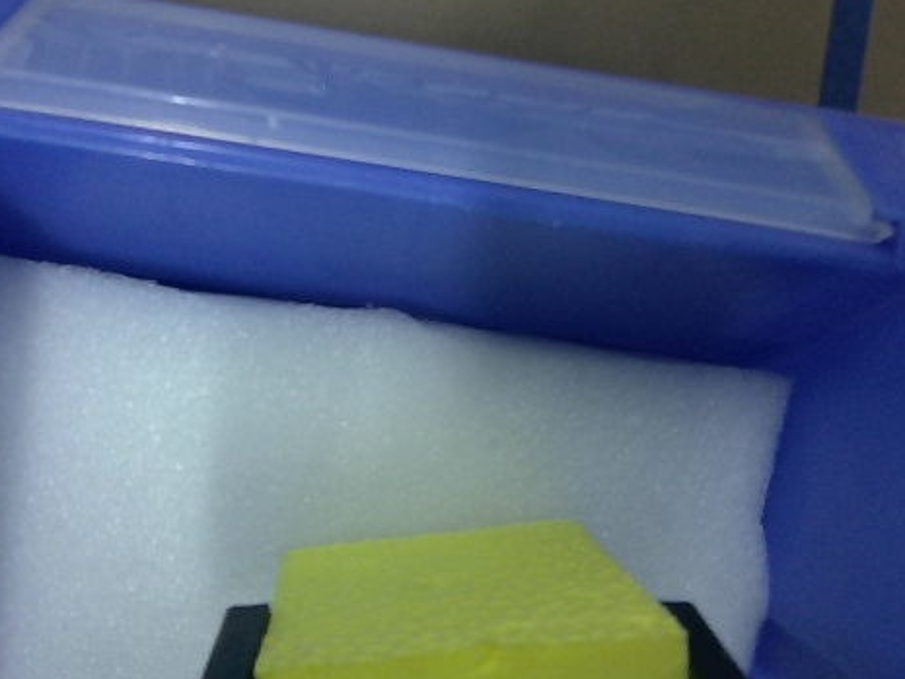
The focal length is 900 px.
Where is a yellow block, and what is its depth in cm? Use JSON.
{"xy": [501, 658], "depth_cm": 12.7}
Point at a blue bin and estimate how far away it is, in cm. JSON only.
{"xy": [176, 146], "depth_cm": 14.6}
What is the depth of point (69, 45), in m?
0.153
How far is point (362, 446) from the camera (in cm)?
18.5
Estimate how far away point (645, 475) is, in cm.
18.9
